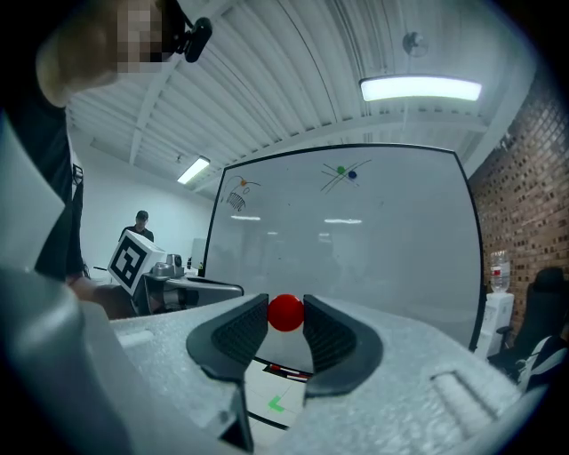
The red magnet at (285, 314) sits 10.1 cm from the camera.
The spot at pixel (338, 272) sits 39.0 cm from the camera.
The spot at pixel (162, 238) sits 259.6 cm from the camera.
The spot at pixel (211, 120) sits 145.2 cm from the camera.
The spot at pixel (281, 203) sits 52.3 cm from the camera.
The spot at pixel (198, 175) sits 284.7 cm from the camera.
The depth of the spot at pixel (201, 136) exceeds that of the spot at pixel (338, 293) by 134.4 cm.
